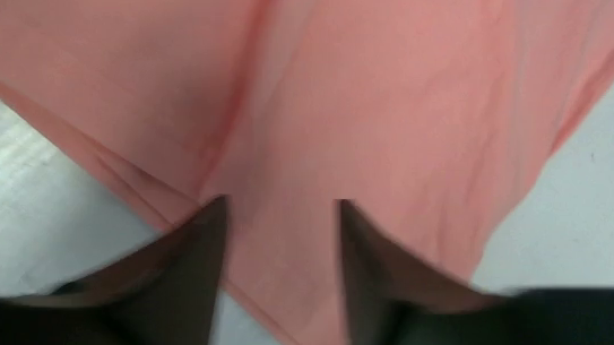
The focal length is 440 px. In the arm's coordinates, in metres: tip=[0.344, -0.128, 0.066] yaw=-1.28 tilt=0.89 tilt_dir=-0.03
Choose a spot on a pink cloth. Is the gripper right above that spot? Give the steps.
Pink cloth: at (290, 46)
Spot straight below the gripper: (242, 187)
Error right in the picture ≈ 0.021 m
Error up in the picture ≈ 0.064 m
Picture right, in the arm's axes = (cos(yaw), sin(yaw)) = (cos(-1.28), sin(-1.28)) = (0.287, -0.958)
Picture up, in the arm's axes = (-sin(yaw), cos(yaw)) = (0.958, 0.287)
Move = error right · picture right + error up · picture up = 0.021 · (0.287, -0.958) + 0.064 · (0.958, 0.287) = (0.067, -0.002) m
Goal = tip + move = (0.344, -0.128) + (0.067, -0.002) = (0.411, -0.130) m
Length of the move = √(0.067² + (-0.002)²) = 0.067 m
Lined up (within 0.02 m)? 0.067 ≥ 0.02, so no
